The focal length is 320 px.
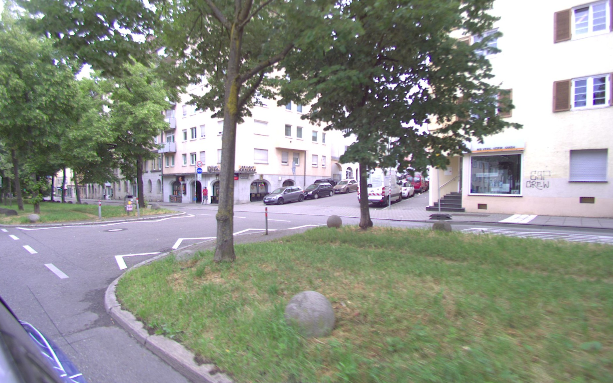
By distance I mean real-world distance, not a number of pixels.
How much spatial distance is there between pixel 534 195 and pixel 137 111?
20.2 meters

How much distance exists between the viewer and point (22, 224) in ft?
33.1

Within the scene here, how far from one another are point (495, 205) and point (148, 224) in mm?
15447

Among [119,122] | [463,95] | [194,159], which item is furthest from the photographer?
[194,159]

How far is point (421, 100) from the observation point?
17.6ft

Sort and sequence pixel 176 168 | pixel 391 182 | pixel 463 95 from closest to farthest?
pixel 463 95 < pixel 391 182 < pixel 176 168

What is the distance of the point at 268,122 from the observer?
3218cm

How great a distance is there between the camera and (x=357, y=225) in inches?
314

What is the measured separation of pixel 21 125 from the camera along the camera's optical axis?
1633cm

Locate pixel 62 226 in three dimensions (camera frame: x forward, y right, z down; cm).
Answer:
(957, -720, 106)

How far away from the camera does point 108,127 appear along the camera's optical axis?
16025 millimetres

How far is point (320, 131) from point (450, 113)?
31793mm

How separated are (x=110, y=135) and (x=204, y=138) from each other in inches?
599

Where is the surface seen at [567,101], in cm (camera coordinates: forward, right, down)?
(1377, 1148, -372)

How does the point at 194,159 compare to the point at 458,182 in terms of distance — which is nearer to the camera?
the point at 458,182

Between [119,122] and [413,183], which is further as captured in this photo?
[413,183]

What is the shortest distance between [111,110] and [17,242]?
1411 cm

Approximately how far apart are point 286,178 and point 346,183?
6524mm

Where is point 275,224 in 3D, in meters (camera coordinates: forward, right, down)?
(10.37, -0.87, 1.07)

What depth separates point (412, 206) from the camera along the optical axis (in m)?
19.6

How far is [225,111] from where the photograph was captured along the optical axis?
215 inches

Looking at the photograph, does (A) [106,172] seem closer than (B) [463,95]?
No

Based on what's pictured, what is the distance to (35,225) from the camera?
9.96m
